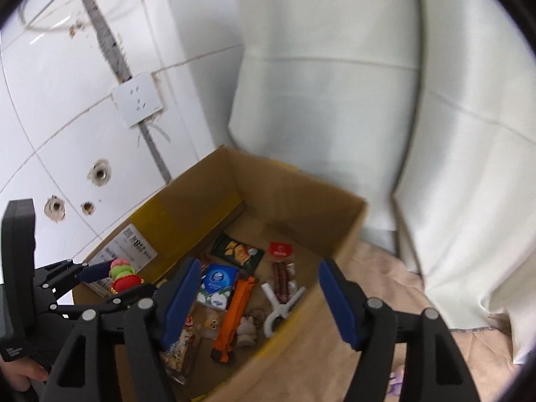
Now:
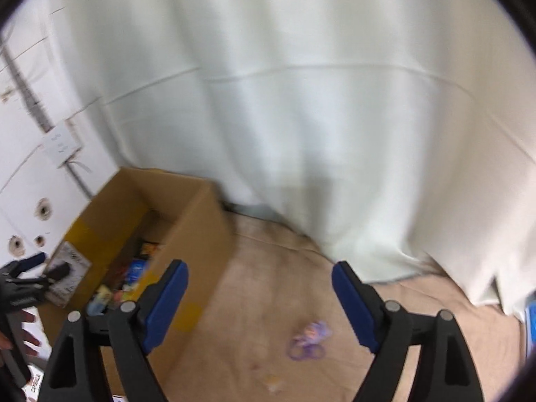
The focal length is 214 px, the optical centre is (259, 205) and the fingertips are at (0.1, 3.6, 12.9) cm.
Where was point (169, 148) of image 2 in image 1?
[319, 145]
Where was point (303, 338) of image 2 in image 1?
[395, 377]
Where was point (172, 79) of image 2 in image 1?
[372, 67]
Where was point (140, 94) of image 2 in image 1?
[315, 66]
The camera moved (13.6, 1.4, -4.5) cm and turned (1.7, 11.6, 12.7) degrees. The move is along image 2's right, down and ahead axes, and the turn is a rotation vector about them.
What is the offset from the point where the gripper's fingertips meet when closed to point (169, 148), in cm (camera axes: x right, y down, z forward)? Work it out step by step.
Match in image 1: (319, 145)
Lens distortion: too large to triangulate
Depth ≈ 28.1 cm
Right of the camera ≈ -13.0 cm
Down from the camera ≈ -8.2 cm
Offset = (right, down, depth) - fingertips = (-13.0, -8.2, 28.1) - (0.1, 3.6, 12.9) = (-13.1, -11.8, 15.2) cm
Is that point where the fingertips would close? no
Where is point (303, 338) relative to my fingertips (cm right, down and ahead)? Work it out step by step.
Match in image 1: (395, 377)
Lens distortion: too large to triangulate
Depth ≈ 26.0 cm
Right of the camera ≈ 6.4 cm
Down from the camera ≈ 19.1 cm
Offset = (right, down, depth) - fingertips = (6.4, 19.1, 26.0) - (0.1, 3.6, 12.9) = (6.3, 15.5, 13.1) cm
Is that point where the fingertips would close? no
